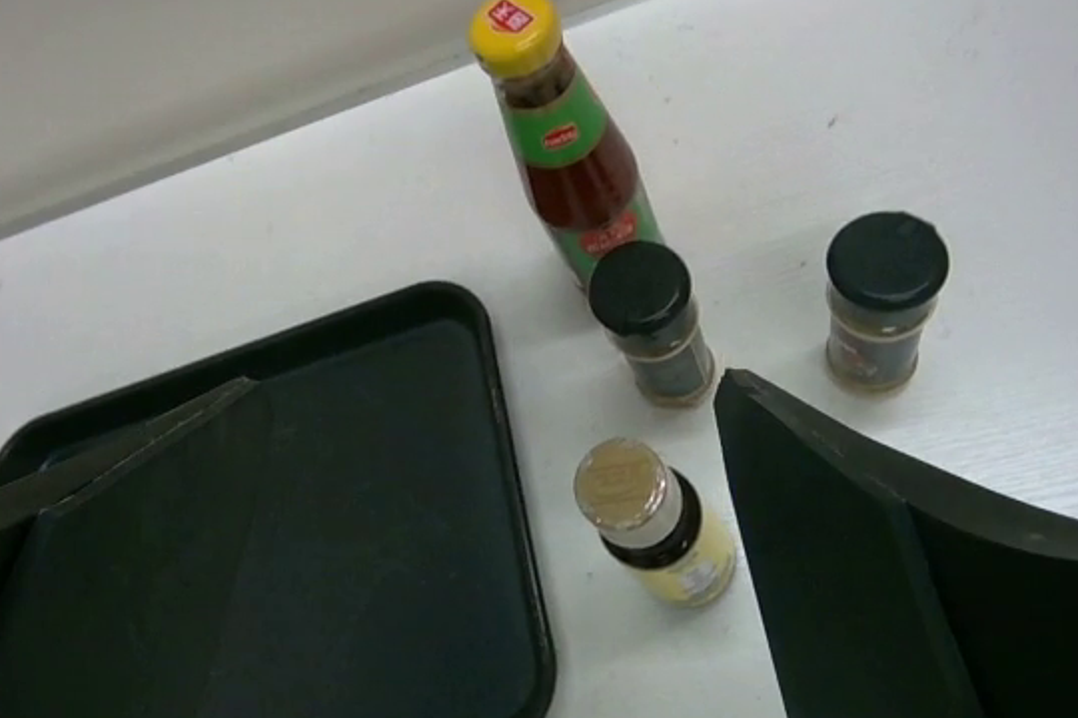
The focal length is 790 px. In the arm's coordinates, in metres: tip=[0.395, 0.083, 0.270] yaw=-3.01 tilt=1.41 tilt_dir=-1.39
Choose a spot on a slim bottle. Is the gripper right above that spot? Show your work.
Slim bottle: at (653, 519)
Spot straight below the gripper: (614, 518)
Error right in the picture ≈ 0.011 m
Error up in the picture ≈ 0.000 m
Picture right, in the arm's axes = (cos(yaw), sin(yaw)) = (cos(-3.01), sin(-3.01)) = (-0.991, -0.131)
Picture up, in the arm's axes = (-sin(yaw), cos(yaw)) = (0.131, -0.991)
Move = error right × picture right + error up × picture up = 0.011 × (-0.991, -0.131) + 0.000 × (0.131, -0.991) = (-0.011, -0.001) m
New position = tip + move = (0.395, 0.083) + (-0.011, -0.001) = (0.384, 0.082) m
Length of the move = √((-0.011)² + (-0.001)²) = 0.011 m
Lined up (within 0.02 m)? 0.011 < 0.02, so yes
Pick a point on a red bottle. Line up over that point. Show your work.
Red bottle: at (551, 136)
Spot straight below the gripper: (614, 518)
Error right in the picture ≈ -0.013 m
Error up in the picture ≈ 0.150 m
Picture right, in the arm's axes = (cos(yaw), sin(yaw)) = (cos(-3.01), sin(-3.01)) = (-0.991, -0.131)
Picture up, in the arm's axes = (-sin(yaw), cos(yaw)) = (0.131, -0.991)
Move = error right × picture right + error up × picture up = -0.013 × (-0.991, -0.131) + 0.150 × (0.131, -0.991) = (0.033, -0.147) m
New position = tip + move = (0.395, 0.083) + (0.033, -0.147) = (0.428, -0.064) m
Length of the move = √(0.033² + (-0.147)²) = 0.151 m
Lined up before moving (within 0.02 m)? 0.151 ≥ 0.02, so no
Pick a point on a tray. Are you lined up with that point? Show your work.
Tray: at (516, 607)
Spot straight below the gripper: (614, 518)
Error right in the picture ≈ -0.084 m
Error up in the picture ≈ 0.001 m
Picture right, in the arm's axes = (cos(yaw), sin(yaw)) = (cos(-3.01), sin(-3.01)) = (-0.991, -0.131)
Picture up, in the arm's axes = (-sin(yaw), cos(yaw)) = (0.131, -0.991)
Move = error right × picture right + error up × picture up = -0.084 × (-0.991, -0.131) + 0.001 × (0.131, -0.991) = (0.083, 0.010) m
New position = tip + move = (0.395, 0.083) + (0.083, 0.010) = (0.478, 0.093) m
Length of the move = √(0.083² + 0.010²) = 0.084 m
Lined up (within 0.02 m)? 0.084 ≥ 0.02, so no
